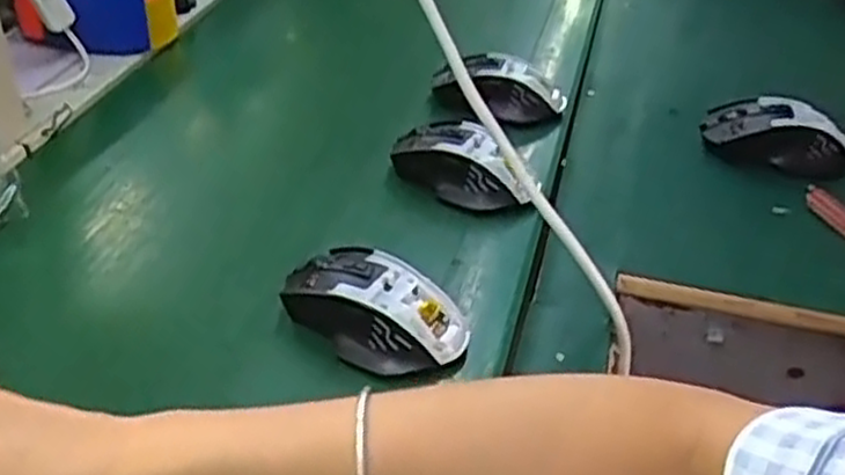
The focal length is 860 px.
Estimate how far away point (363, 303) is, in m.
0.489
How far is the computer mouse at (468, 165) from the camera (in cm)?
64.0
